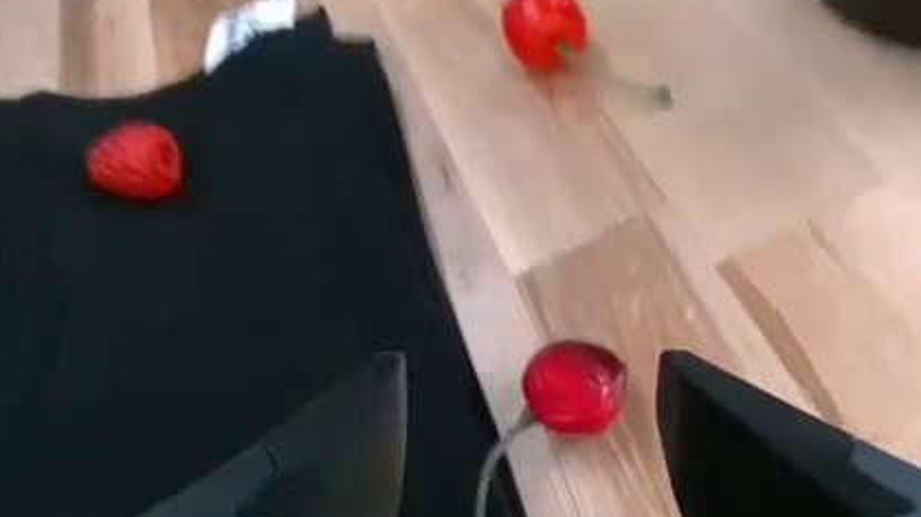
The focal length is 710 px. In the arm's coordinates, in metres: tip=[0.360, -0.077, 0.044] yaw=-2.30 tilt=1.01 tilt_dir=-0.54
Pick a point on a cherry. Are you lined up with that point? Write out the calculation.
Cherry: pixel (574, 375)
Spot straight below the gripper: (592, 484)
Error right in the picture ≈ 0.000 m
Error up in the picture ≈ 0.018 m
Picture right, in the arm's axes = (cos(yaw), sin(yaw)) = (cos(-2.30), sin(-2.30)) = (-0.666, -0.746)
Picture up, in the arm's axes = (-sin(yaw), cos(yaw)) = (0.746, -0.666)
Move = error right × picture right + error up × picture up = 0.000 × (-0.666, -0.746) + 0.018 × (0.746, -0.666) = (0.013, -0.012) m
New position = tip + move = (0.360, -0.077) + (0.013, -0.012) = (0.373, -0.089) m
Distance to move = √(0.013² + (-0.012)²) = 0.018 m
Lined up (within 0.02 m)? 0.018 < 0.02, so yes
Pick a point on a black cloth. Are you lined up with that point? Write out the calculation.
Black cloth: pixel (135, 326)
Spot straight below the gripper: (592, 484)
Error right in the picture ≈ -0.114 m
Error up in the picture ≈ 0.047 m
Picture right, in the arm's axes = (cos(yaw), sin(yaw)) = (cos(-2.30), sin(-2.30)) = (-0.666, -0.746)
Picture up, in the arm's axes = (-sin(yaw), cos(yaw)) = (0.746, -0.666)
Move = error right × picture right + error up × picture up = -0.114 × (-0.666, -0.746) + 0.047 × (0.746, -0.666) = (0.111, 0.054) m
New position = tip + move = (0.360, -0.077) + (0.111, 0.054) = (0.471, -0.023) m
Distance to move = √(0.111² + 0.054²) = 0.123 m
Lined up (within 0.02 m)? 0.123 ≥ 0.02, so no
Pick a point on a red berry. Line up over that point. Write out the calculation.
Red berry: pixel (135, 155)
Spot straight below the gripper: (592, 484)
Error right in the picture ≈ -0.127 m
Error up in the picture ≈ 0.105 m
Picture right, in the arm's axes = (cos(yaw), sin(yaw)) = (cos(-2.30), sin(-2.30)) = (-0.666, -0.746)
Picture up, in the arm's axes = (-sin(yaw), cos(yaw)) = (0.746, -0.666)
Move = error right × picture right + error up × picture up = -0.127 × (-0.666, -0.746) + 0.105 × (0.746, -0.666) = (0.163, 0.025) m
New position = tip + move = (0.360, -0.077) + (0.163, 0.025) = (0.523, -0.052) m
Distance to move = √(0.163² + 0.025²) = 0.165 m
Lined up before moving (within 0.02 m)? 0.165 ≥ 0.02, so no
